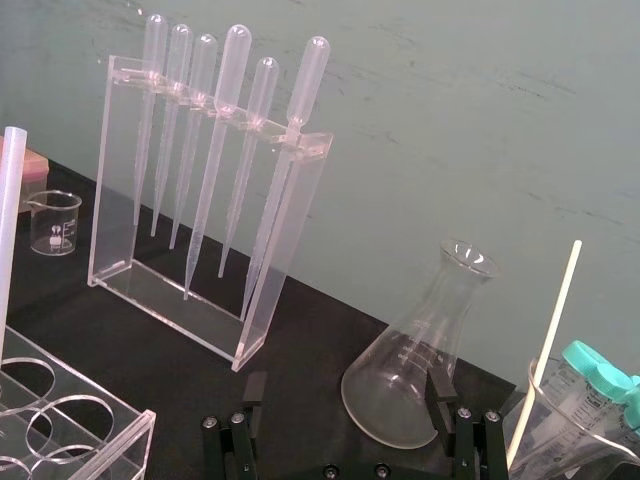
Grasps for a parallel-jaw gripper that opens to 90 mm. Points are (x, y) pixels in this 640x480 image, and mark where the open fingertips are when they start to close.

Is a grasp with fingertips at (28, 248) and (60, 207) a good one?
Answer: Yes

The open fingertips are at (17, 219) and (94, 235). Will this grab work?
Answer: Yes

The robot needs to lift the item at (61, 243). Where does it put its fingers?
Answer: [[11, 227], [92, 229]]

